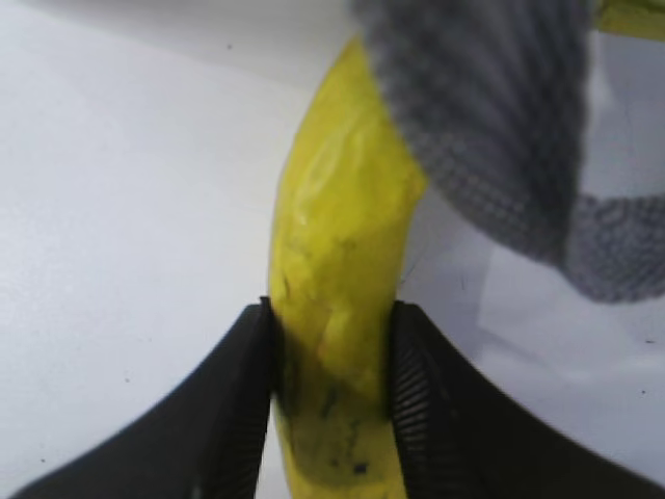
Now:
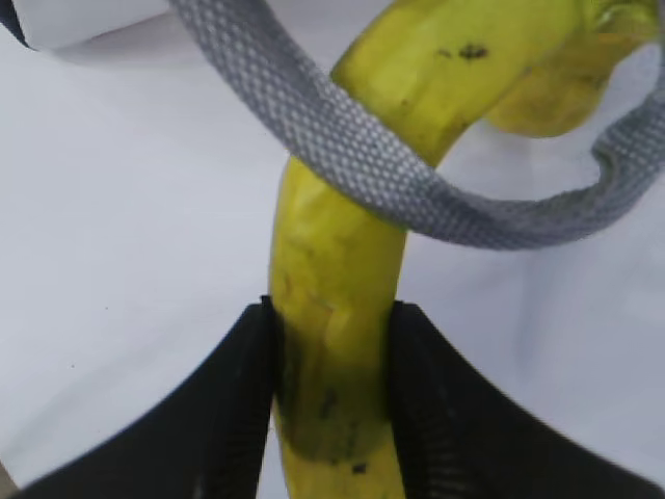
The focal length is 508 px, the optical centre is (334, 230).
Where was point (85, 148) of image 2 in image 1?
[16, 145]
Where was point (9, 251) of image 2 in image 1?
out of view
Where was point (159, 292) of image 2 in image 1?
[83, 411]
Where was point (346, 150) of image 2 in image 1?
moved
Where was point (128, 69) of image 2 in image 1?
[122, 27]
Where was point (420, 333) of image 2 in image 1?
on the gripper
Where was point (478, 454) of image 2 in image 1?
on the gripper
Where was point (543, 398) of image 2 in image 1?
out of view
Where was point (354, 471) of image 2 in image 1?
moved
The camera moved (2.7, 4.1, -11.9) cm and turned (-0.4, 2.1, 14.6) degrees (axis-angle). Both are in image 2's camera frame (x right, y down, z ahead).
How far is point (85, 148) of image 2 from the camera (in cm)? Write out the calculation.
Match in image 1: (16, 145)
Lens distortion: small
Corrected for the turn = (16, 145) rotated by (0.4, -2.1, -14.6) degrees = (-23, 227)
Shift in x = -23 - 85 = -108 px
Pixels from centre = -23 - 334 = -357 px
Depth = (focal length · move right - pixels from centre · move ahead) / shift = (508 · 2.7 - (-357) · (-11.9)) / (-108) = (1371.6 - 4248.3) / (-108) = -2876.7 / (-108) = 26.6 cm
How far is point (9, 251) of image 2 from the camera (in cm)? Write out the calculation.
Match in image 1: out of view, so can't triangulate
Depth ≈ 26.7 cm
